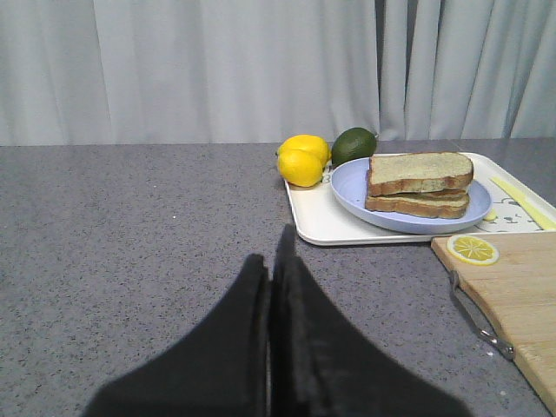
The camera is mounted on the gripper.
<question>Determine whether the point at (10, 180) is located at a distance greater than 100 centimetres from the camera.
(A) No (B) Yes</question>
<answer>(A) No</answer>
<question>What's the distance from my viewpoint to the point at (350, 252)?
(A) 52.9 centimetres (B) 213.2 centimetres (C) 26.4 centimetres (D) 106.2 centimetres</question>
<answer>(A) 52.9 centimetres</answer>
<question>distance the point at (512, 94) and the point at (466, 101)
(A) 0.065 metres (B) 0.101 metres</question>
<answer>(B) 0.101 metres</answer>
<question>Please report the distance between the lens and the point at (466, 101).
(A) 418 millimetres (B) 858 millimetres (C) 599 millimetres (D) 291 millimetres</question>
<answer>(B) 858 millimetres</answer>
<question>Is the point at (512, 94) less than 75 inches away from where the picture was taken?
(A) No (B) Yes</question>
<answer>(B) Yes</answer>
